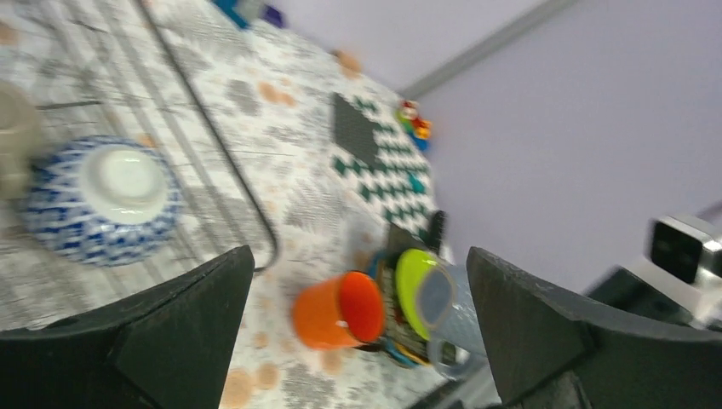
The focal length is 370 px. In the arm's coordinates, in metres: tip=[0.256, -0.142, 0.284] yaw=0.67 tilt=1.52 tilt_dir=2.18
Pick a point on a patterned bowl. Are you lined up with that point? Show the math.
Patterned bowl: at (101, 212)
Spot straight below the gripper: (100, 357)
Offset right in the picture ≈ -0.056 m
Offset up in the picture ≈ 0.082 m
Picture right, in the arm's axes = (cos(yaw), sin(yaw)) = (cos(0.67), sin(0.67)) = (0.784, 0.621)
Picture up, in the arm's axes = (-sin(yaw), cos(yaw)) = (-0.621, 0.784)
Move = offset right × picture right + offset up × picture up = -0.056 × (0.784, 0.621) + 0.082 × (-0.621, 0.784) = (-0.095, 0.030) m
Target = tip + move = (0.256, -0.142) + (-0.095, 0.030) = (0.161, -0.112) m
Length of the move = √((-0.095)² + 0.030²) = 0.100 m
Lined up (within 0.02 m)? 0.100 ≥ 0.02, so no
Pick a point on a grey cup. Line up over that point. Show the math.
Grey cup: at (444, 302)
Spot straight below the gripper: (100, 357)
Offset right in the picture ≈ 0.120 m
Offset up in the picture ≈ 0.021 m
Picture right, in the arm's axes = (cos(yaw), sin(yaw)) = (cos(0.67), sin(0.67)) = (0.784, 0.621)
Picture up, in the arm's axes = (-sin(yaw), cos(yaw)) = (-0.621, 0.784)
Move = offset right × picture right + offset up × picture up = 0.120 × (0.784, 0.621) + 0.021 × (-0.621, 0.784) = (0.081, 0.091) m
Target = tip + move = (0.256, -0.142) + (0.081, 0.091) = (0.337, -0.051) m
Length of the move = √(0.081² + 0.091²) = 0.122 m
Lined up already (within 0.02 m)? 0.122 ≥ 0.02, so no
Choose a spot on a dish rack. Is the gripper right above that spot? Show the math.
Dish rack: at (91, 60)
Spot straight below the gripper: (100, 357)
Offset right in the picture ≈ -0.116 m
Offset up in the picture ≈ 0.272 m
Picture right, in the arm's axes = (cos(yaw), sin(yaw)) = (cos(0.67), sin(0.67)) = (0.784, 0.621)
Picture up, in the arm's axes = (-sin(yaw), cos(yaw)) = (-0.621, 0.784)
Move = offset right × picture right + offset up × picture up = -0.116 × (0.784, 0.621) + 0.272 × (-0.621, 0.784) = (-0.260, 0.141) m
Target = tip + move = (0.256, -0.142) + (-0.260, 0.141) = (-0.004, -0.001) m
Length of the move = √((-0.260)² + 0.141²) = 0.296 m
Lined up (within 0.02 m)? 0.296 ≥ 0.02, so no
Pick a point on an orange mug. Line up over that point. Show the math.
Orange mug: at (337, 314)
Spot straight below the gripper: (100, 357)
Offset right in the picture ≈ 0.191 m
Offset up in the picture ≈ 0.070 m
Picture right, in the arm's axes = (cos(yaw), sin(yaw)) = (cos(0.67), sin(0.67)) = (0.784, 0.621)
Picture up, in the arm's axes = (-sin(yaw), cos(yaw)) = (-0.621, 0.784)
Move = offset right × picture right + offset up × picture up = 0.191 × (0.784, 0.621) + 0.070 × (-0.621, 0.784) = (0.106, 0.173) m
Target = tip + move = (0.256, -0.142) + (0.106, 0.173) = (0.362, 0.031) m
Length of the move = √(0.106² + 0.173²) = 0.203 m
Lined up already (within 0.02 m)? 0.203 ≥ 0.02, so no
